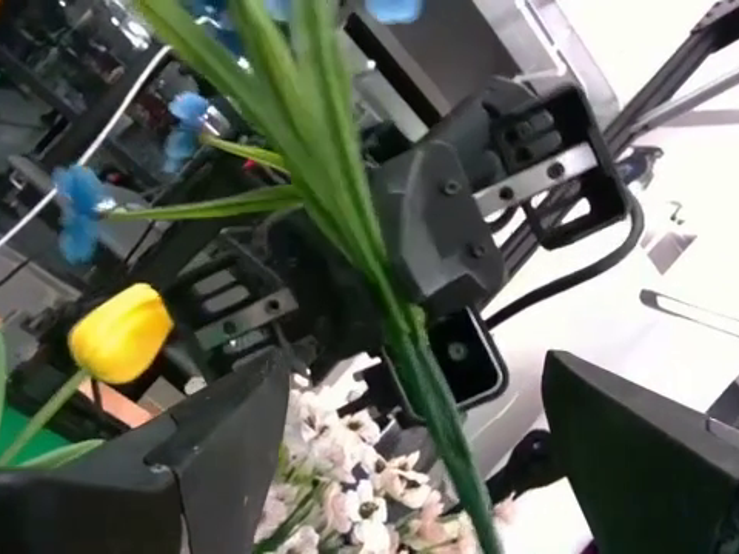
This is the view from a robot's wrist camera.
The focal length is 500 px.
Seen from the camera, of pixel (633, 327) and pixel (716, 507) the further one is pixel (633, 327).
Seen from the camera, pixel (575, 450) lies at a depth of 0.086m.
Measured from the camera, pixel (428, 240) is 0.156m away.
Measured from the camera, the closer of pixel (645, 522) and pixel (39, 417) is pixel (645, 522).
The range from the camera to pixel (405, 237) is 0.138m.
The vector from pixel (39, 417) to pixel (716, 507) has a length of 0.232m.
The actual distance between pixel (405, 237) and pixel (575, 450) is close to 0.071m.
